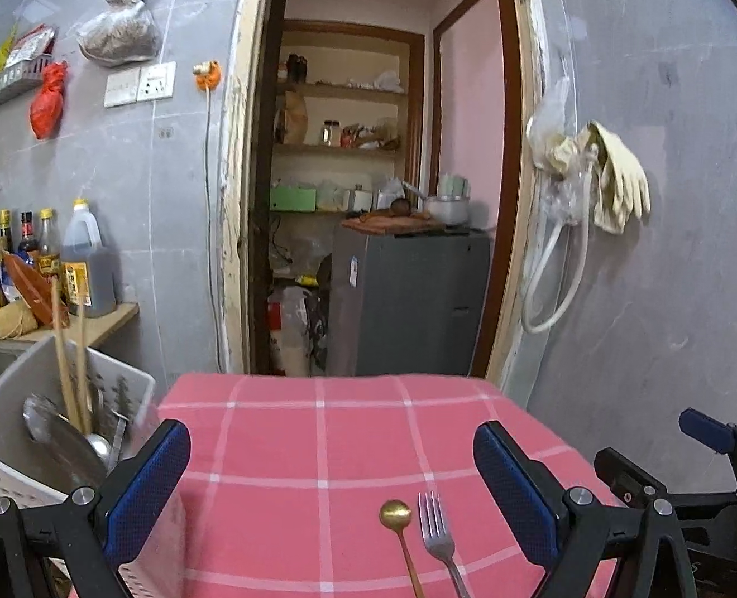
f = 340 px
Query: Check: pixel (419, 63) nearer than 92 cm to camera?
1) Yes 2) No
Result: 2
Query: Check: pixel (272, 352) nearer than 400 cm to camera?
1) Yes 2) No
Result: 1
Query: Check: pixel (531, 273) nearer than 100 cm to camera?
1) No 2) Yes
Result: 2
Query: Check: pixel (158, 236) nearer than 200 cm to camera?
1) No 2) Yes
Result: 2
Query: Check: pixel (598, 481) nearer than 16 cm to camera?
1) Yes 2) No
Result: 2
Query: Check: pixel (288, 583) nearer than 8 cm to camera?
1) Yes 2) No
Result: 2
